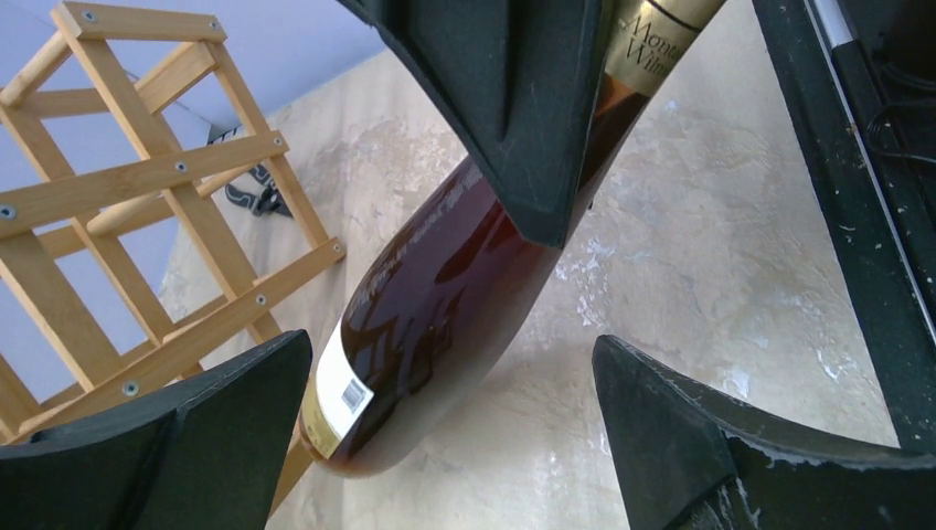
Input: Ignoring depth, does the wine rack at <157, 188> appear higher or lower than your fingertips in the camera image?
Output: Higher.
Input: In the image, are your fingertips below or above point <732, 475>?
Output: Above.
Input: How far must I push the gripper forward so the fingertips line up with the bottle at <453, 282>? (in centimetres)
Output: 3.7 centimetres.
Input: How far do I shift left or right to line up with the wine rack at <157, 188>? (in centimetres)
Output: Left by 19.6 centimetres.
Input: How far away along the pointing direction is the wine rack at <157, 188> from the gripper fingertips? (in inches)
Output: 6.2 inches.
